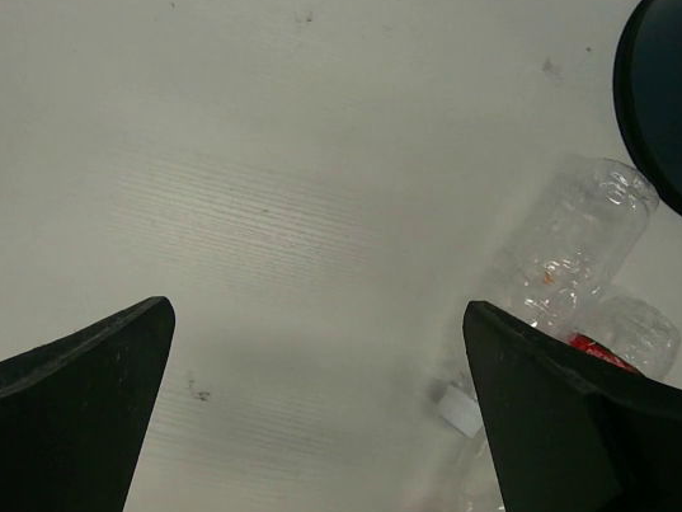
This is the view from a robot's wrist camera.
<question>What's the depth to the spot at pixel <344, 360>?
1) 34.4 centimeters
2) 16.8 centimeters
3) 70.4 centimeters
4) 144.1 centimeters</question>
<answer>1)</answer>
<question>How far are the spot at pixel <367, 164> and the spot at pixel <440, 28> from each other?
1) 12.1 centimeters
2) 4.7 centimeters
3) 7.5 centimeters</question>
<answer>1)</answer>
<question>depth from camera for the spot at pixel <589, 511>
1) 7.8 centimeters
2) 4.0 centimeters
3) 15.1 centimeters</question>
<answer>1)</answer>
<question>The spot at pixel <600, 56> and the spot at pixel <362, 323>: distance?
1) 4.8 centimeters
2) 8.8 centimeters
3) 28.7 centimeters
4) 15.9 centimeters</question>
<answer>3)</answer>
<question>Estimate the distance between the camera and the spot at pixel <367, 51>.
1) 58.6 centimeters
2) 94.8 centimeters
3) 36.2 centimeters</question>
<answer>3)</answer>
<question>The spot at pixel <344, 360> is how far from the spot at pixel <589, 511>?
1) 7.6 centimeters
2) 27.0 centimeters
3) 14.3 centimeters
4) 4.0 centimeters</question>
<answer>2)</answer>
